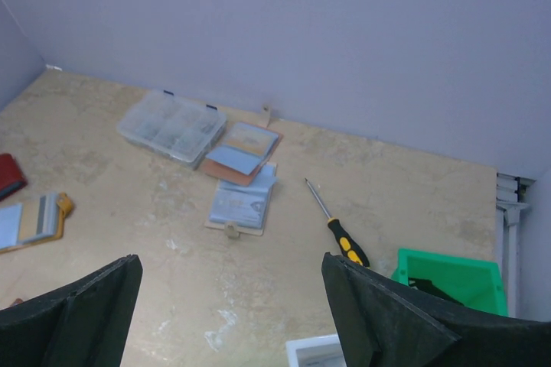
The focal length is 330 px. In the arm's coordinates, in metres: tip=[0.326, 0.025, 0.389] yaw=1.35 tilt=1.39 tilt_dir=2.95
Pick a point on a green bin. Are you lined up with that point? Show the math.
Green bin: at (465, 277)
Spot straight below the gripper: below the picture
Offset right in the picture ~ 0.281 m
Offset up in the picture ~ 0.111 m
Picture right, in the arm's axes = (cos(yaw), sin(yaw)) = (cos(1.35), sin(1.35)) = (0.219, 0.976)
Picture up, in the arm's axes = (-sin(yaw), cos(yaw)) = (-0.976, 0.219)
Move = offset right * picture right + offset up * picture up = 0.281 * (0.219, 0.976) + 0.111 * (-0.976, 0.219) = (-0.047, 0.299) m
New position = tip + move = (0.326, 0.025) + (-0.047, 0.299) = (0.279, 0.324) m
Length of the move = sqrt((-0.047)**2 + 0.299**2) = 0.303 m
Lined up (within 0.02 m)? 0.303 >= 0.02, so no
